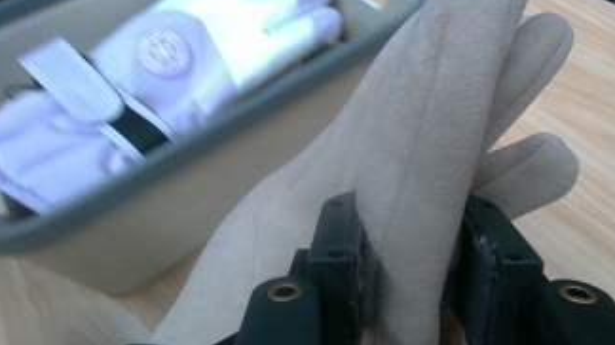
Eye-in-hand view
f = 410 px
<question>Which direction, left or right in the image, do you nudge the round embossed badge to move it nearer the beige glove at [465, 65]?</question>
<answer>Right.</answer>
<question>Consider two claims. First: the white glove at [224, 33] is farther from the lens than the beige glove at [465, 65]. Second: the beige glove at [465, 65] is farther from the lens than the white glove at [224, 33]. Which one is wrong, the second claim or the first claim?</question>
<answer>The second claim.</answer>
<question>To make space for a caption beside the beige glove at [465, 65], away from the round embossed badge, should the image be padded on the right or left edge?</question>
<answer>Right.</answer>
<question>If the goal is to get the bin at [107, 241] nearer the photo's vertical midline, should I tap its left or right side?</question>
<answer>Left.</answer>
